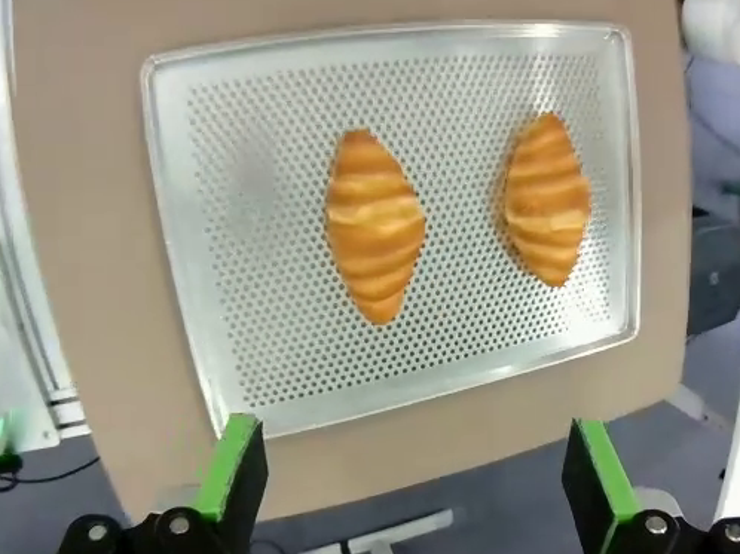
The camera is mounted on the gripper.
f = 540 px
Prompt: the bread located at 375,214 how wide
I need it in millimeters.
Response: I'd say 69 millimeters.

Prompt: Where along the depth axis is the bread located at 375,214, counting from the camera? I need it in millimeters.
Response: The camera is 368 millimeters from the bread located at 375,214.

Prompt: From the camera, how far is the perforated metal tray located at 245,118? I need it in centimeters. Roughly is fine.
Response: Looks like 37 centimeters.

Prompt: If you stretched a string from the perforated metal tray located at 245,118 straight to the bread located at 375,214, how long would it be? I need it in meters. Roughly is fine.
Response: It comes to 0.12 meters.

